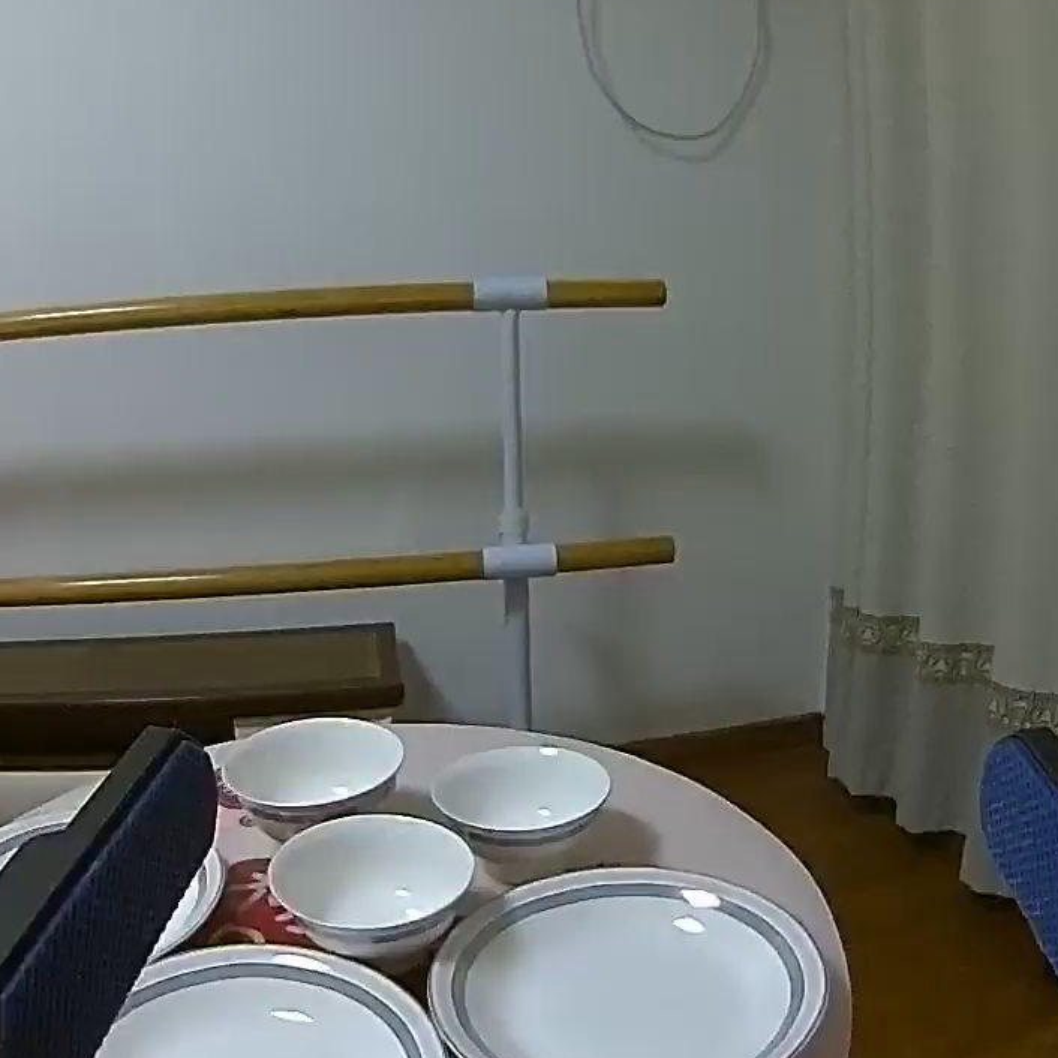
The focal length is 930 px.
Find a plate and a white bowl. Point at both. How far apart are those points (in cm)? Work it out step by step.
Plate: pixel (607, 992), depth: about 45.6 cm
White bowl: pixel (507, 796), depth: about 60.9 cm
Gap in the image plane: about 9.4 cm
Depth gap = 60.9 - 45.6 = 15.3 cm
Distance = sqrt(gap in the image plane^2 + depth gap^2) = sqrt(9.4^2 + 15.3^2) = 18.0 cm
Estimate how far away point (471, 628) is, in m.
1.911
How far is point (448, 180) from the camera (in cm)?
179.1
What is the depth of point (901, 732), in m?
1.748
